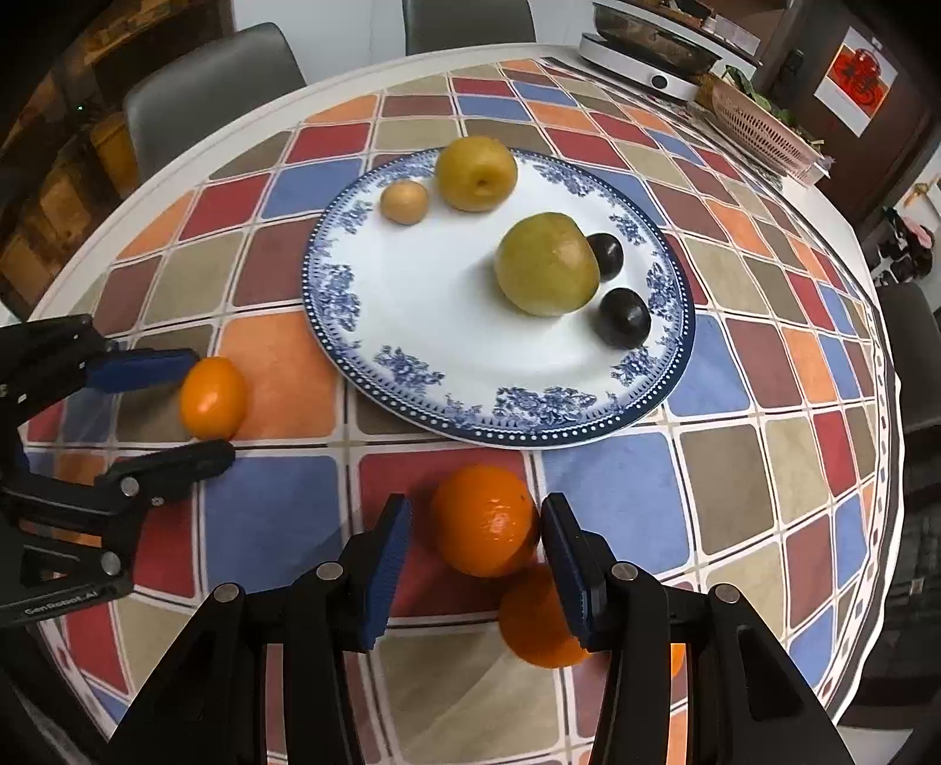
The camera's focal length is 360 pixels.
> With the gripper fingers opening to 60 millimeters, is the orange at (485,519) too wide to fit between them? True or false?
False.
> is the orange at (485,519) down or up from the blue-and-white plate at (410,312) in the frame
down
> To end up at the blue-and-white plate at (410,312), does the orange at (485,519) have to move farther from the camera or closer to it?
farther
